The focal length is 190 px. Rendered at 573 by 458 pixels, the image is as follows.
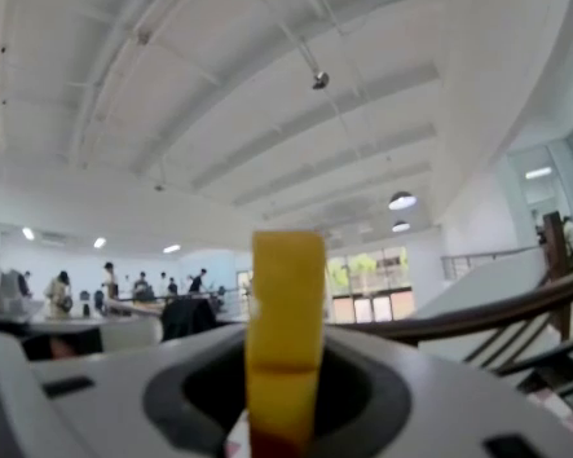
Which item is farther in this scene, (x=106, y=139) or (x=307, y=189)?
(x=307, y=189)

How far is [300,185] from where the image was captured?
3.941 meters

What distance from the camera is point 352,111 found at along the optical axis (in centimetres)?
238.2

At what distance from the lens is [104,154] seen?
2150mm

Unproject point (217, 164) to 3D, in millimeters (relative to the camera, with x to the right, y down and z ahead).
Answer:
(-1211, -1148, 3253)

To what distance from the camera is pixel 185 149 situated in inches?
106.15

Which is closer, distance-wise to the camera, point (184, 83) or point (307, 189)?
point (184, 83)

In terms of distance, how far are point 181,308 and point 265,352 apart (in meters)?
0.698

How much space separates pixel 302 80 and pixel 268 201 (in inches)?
109.25

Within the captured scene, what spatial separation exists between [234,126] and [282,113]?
684 mm

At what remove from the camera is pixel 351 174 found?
3701mm

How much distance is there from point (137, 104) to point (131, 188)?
67.64 inches

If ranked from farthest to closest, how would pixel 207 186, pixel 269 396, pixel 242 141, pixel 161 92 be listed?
1. pixel 207 186
2. pixel 242 141
3. pixel 161 92
4. pixel 269 396

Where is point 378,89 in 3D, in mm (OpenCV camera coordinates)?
(1180, -1766, 2067)

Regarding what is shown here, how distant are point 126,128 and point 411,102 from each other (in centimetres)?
384.6

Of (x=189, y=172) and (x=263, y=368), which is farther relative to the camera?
(x=189, y=172)

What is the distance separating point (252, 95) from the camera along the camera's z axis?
2.049 metres

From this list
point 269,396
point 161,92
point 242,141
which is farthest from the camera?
point 242,141

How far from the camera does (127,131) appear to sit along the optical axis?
77.53 inches

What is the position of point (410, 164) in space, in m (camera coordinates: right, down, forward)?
(2.452, -1.266, 3.417)

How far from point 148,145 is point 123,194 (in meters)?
1.210

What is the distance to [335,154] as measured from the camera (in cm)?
328.7

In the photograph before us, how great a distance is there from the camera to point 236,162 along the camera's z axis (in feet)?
10.337
